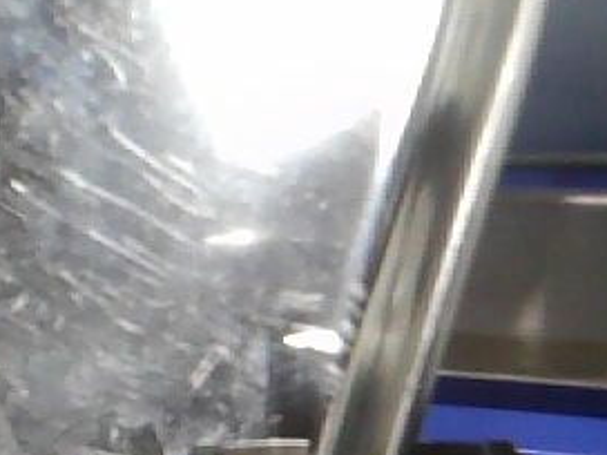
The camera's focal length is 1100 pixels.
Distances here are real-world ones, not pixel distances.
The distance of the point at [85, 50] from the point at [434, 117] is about 5.0cm.
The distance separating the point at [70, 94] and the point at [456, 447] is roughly 7.6cm.
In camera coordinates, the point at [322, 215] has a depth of 14.1cm.
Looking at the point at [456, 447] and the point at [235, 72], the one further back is the point at [235, 72].
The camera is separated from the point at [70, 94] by 15.3cm.
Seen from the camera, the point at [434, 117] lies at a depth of 13.7cm.
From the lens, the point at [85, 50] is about 15.3cm away.
